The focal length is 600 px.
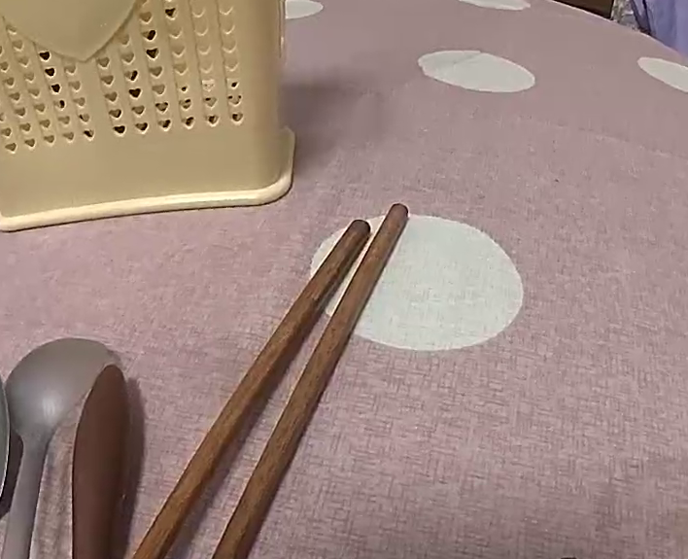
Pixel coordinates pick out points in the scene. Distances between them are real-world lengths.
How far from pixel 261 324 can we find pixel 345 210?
6.7cm

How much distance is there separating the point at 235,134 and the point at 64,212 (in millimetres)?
81

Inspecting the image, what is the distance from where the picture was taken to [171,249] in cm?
21.6

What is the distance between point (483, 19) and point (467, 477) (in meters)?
0.40

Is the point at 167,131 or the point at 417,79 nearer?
the point at 167,131

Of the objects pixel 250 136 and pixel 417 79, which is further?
pixel 417 79

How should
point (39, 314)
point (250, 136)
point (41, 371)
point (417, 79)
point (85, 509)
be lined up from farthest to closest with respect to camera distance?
point (417, 79) > point (250, 136) > point (39, 314) > point (41, 371) > point (85, 509)

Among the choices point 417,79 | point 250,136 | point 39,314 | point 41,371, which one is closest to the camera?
point 41,371

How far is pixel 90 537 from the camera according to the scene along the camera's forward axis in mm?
122

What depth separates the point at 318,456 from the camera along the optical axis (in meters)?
0.15

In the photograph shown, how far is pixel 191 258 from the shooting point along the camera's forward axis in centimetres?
21.2

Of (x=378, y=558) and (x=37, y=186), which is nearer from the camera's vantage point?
(x=378, y=558)

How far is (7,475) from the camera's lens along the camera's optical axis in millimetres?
144

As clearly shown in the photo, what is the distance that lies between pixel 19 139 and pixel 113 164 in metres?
0.04

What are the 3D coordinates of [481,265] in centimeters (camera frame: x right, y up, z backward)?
(4.8, 0.6, -20.6)

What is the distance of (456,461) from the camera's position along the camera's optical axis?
147 millimetres

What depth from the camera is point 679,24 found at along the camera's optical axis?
0.60 meters

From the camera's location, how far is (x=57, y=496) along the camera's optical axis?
0.14m

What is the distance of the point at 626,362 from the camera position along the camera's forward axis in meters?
0.17

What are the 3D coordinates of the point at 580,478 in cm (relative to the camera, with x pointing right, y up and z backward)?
(6.3, -5.0, -14.2)

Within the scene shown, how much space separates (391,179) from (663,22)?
23.34 inches

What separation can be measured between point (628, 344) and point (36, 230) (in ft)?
0.77

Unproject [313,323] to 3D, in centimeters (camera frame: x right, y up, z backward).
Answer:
(-0.9, -1.3, -18.4)
